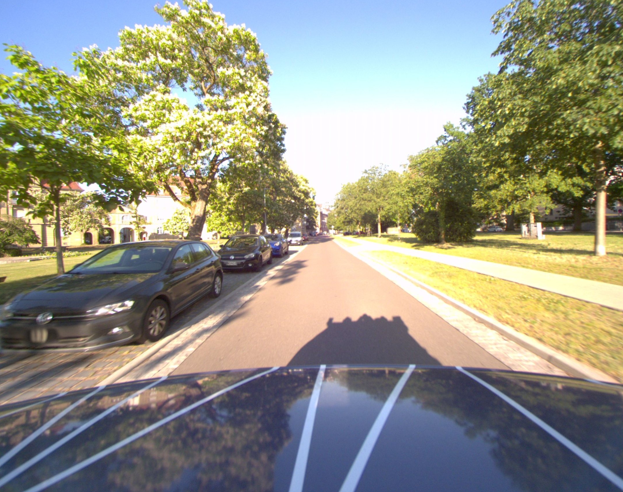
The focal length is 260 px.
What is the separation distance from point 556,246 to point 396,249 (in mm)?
9166

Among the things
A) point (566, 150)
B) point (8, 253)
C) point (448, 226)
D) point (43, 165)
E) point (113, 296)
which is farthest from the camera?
point (8, 253)

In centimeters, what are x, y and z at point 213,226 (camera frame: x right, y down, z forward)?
(-2500, -527, 6939)

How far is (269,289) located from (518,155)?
991 cm

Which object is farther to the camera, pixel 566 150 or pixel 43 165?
pixel 566 150

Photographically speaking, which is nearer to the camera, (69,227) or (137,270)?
(137,270)

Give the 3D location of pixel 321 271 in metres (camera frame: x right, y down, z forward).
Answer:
(0.44, 1.00, 10.55)

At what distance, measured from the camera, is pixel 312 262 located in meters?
13.8

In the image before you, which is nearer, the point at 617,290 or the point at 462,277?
the point at 617,290

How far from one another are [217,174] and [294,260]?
9490 mm

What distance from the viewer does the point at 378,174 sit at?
3684 cm

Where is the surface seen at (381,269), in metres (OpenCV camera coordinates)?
(2.96, 0.95, 10.86)

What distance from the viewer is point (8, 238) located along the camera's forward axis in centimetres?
3948

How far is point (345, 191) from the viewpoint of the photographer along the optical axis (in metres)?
54.3

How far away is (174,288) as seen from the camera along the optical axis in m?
4.66

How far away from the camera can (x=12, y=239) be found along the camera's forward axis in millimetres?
40070

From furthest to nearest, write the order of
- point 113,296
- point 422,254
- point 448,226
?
point 448,226, point 422,254, point 113,296

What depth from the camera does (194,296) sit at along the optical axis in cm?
531

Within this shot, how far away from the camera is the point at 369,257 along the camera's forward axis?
49.4 ft

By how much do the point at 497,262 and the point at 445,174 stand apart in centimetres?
832

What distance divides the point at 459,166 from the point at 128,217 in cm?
9019

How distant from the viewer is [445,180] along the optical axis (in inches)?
623

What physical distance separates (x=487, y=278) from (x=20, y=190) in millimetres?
13212
